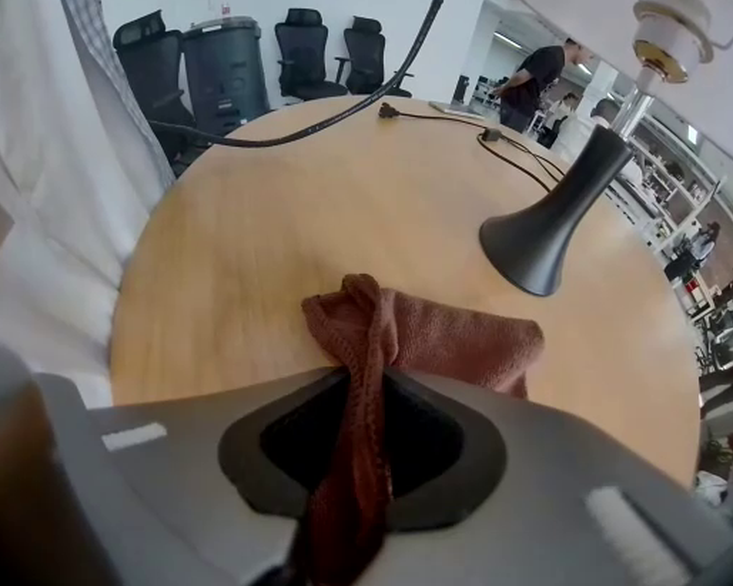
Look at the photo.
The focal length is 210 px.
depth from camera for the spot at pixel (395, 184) 0.202 m
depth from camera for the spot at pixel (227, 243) 0.141 m
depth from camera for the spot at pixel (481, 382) 0.113 m
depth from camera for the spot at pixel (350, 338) 0.117 m
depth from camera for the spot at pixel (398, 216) 0.178 m
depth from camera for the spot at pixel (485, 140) 0.329 m
